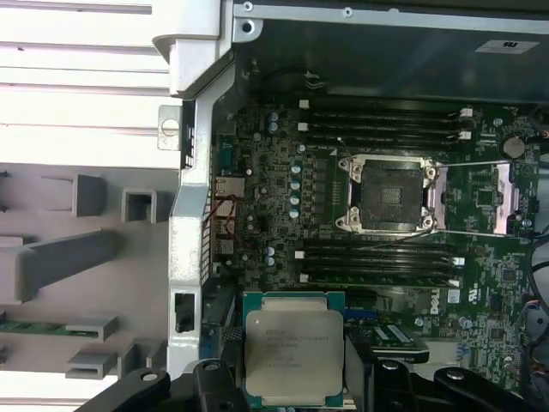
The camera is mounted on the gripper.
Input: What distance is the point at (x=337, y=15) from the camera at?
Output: 0.169 m
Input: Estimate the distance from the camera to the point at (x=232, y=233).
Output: 0.308 m
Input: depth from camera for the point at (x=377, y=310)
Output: 0.329 m
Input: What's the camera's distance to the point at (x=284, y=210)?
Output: 0.324 m
